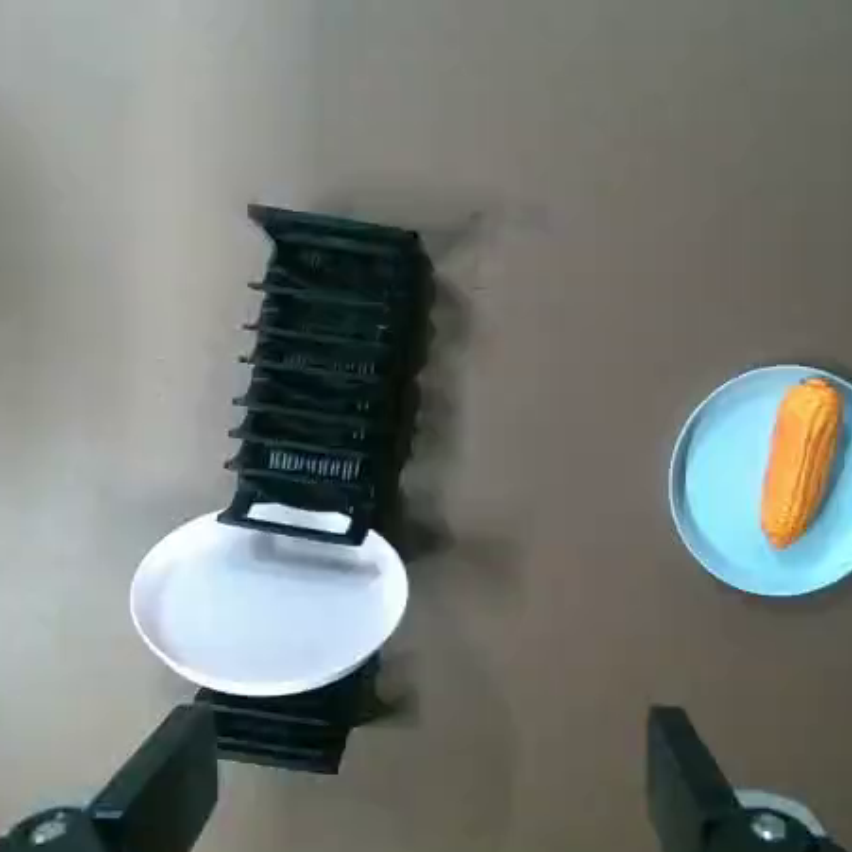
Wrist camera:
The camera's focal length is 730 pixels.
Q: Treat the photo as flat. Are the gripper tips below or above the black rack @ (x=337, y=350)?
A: below
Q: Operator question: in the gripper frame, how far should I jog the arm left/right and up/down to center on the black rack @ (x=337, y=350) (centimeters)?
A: left by 9.9 cm, then up by 8.8 cm
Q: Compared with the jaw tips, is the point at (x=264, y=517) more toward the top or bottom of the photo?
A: top
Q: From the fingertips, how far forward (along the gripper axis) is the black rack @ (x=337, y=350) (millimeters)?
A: 411 mm
